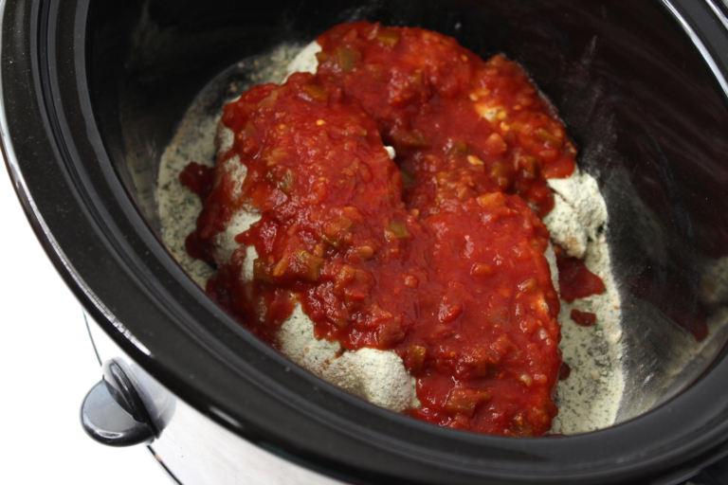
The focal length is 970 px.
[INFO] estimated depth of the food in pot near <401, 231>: 41.2 cm
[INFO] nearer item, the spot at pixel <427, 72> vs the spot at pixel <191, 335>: The spot at pixel <191, 335>
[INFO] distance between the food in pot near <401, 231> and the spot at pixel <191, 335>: 12.5 cm
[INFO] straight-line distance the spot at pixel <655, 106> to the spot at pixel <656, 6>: 4.6 cm
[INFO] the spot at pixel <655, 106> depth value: 45.0 cm
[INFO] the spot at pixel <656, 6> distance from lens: 43.2 cm
